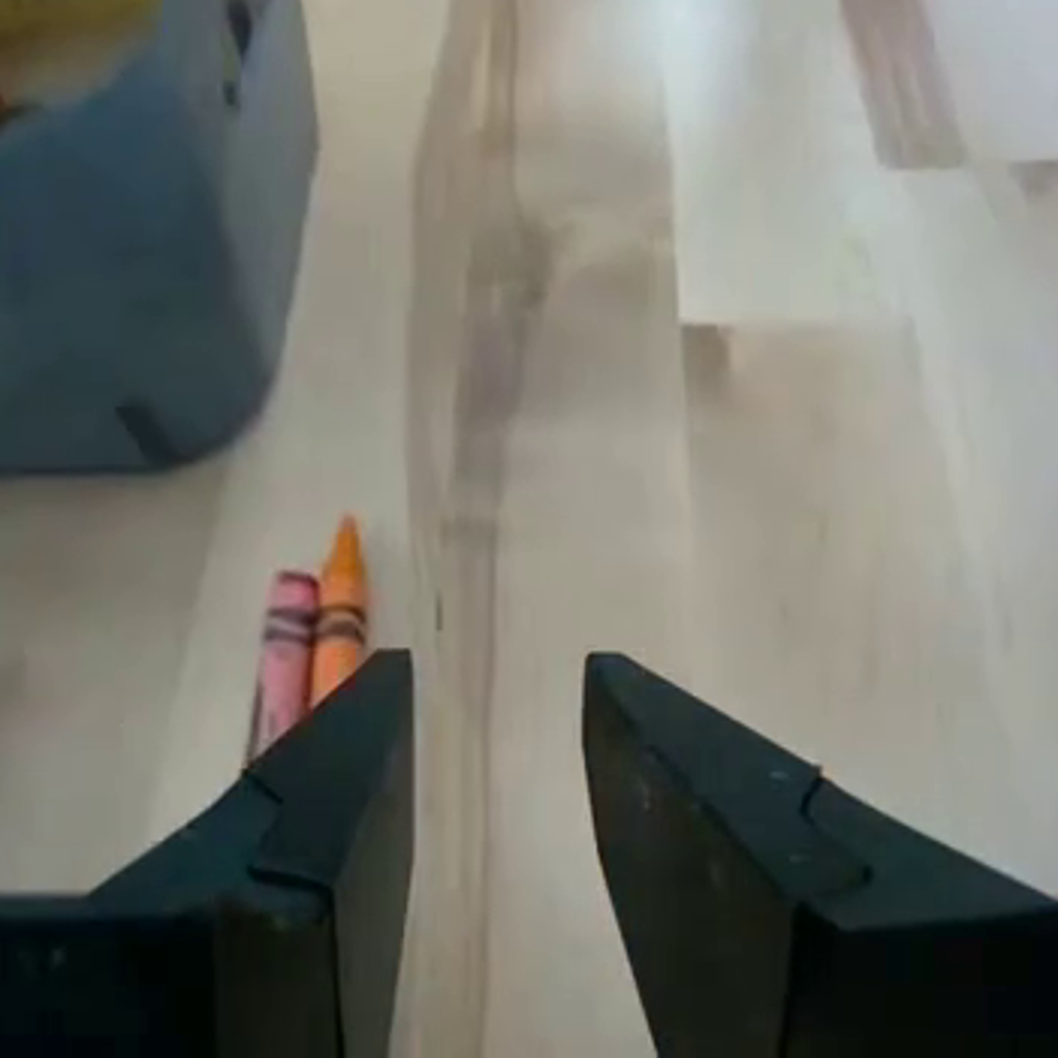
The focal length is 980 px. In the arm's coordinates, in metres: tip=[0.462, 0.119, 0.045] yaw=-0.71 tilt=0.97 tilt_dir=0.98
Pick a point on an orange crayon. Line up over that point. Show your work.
Orange crayon: pixel (333, 613)
Spot straight below the gripper: (531, 827)
Offset right in the image ≈ -0.031 m
Offset up in the image ≈ 0.034 m
Image right, in the arm's axes = (cos(yaw), sin(yaw)) = (cos(-0.71), sin(-0.71)) = (0.758, -0.652)
Image up, in the arm's axes = (-sin(yaw), cos(yaw)) = (0.652, 0.758)
Move = offset right × image right + offset up × image up = -0.031 × (0.758, -0.652) + 0.034 × (0.652, 0.758) = (-0.001, 0.046) m
Goal = tip + move = (0.462, 0.119) + (-0.001, 0.046) = (0.461, 0.165) m
Length of the move = √((-0.001)² + 0.046²) = 0.046 m
Lined up before the move (within 0.02 m)? 0.046 ≥ 0.02, so no
